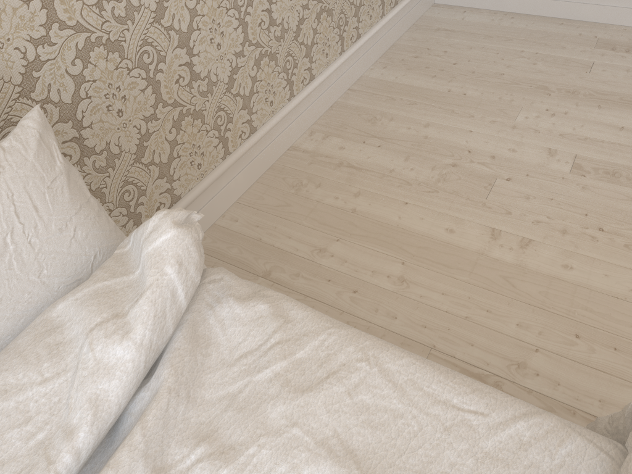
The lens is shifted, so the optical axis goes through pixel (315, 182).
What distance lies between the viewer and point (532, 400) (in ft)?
3.79

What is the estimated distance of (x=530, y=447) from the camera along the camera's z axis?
2.03 ft

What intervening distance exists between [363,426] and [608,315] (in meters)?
0.91

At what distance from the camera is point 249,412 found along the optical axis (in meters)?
0.67

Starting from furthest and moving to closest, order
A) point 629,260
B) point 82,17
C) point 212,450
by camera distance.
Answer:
point 629,260 > point 82,17 > point 212,450

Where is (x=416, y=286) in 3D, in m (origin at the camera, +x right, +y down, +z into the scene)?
(0.26, 0.27, 1.42)

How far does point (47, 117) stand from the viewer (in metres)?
1.12

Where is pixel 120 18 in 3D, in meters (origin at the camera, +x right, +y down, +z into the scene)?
(-0.43, -0.36, 1.20)

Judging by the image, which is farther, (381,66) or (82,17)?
(381,66)

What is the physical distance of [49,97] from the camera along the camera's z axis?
111 centimetres

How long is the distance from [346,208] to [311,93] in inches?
21.1

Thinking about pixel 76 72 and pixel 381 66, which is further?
pixel 381 66

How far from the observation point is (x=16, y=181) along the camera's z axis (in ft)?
2.52

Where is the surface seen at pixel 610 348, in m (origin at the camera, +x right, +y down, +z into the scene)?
(0.67, 0.38, 1.23)

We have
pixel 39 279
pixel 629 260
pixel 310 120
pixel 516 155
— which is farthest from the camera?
pixel 310 120

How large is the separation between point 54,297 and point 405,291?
2.89 ft

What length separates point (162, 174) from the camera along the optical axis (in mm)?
1447

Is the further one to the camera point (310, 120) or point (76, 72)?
point (310, 120)

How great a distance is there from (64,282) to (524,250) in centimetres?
116

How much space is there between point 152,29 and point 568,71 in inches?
65.6

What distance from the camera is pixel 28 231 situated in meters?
0.76

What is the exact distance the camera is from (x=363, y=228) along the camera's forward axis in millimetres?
1604

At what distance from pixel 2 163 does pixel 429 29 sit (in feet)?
7.22
